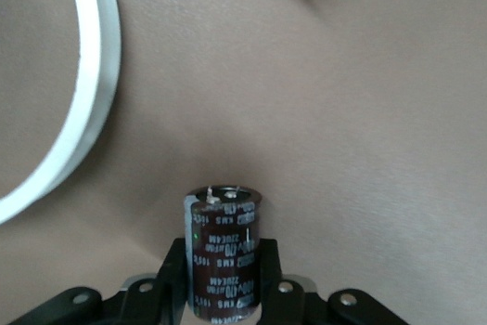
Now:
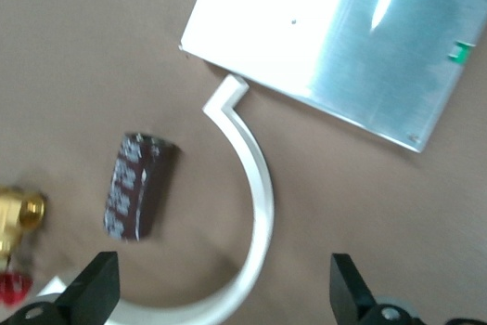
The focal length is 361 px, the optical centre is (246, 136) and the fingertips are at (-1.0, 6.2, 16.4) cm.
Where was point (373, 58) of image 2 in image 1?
out of view
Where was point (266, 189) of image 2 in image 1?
[107, 34]
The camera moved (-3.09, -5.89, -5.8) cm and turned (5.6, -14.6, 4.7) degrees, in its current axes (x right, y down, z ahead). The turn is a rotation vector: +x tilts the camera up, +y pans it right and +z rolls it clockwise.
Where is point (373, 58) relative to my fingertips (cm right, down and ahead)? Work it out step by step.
Match in image 1: out of view, so can't triangulate
Depth ≈ 17.0 cm
Right of the camera = (x − centre x) × depth / focal length = (373 − 246) × 17.0 / 361 = 6.0 cm
Down from the camera = (y − centre y) × depth / focal length = (58 − 136) × 17.0 / 361 = -3.7 cm
Offset = (right, down, depth) − fingertips = (6.0, -3.7, 17.0) − (-1.0, 6.2, 16.4) = (7.0, -9.9, 0.6) cm
Between the fingers? no
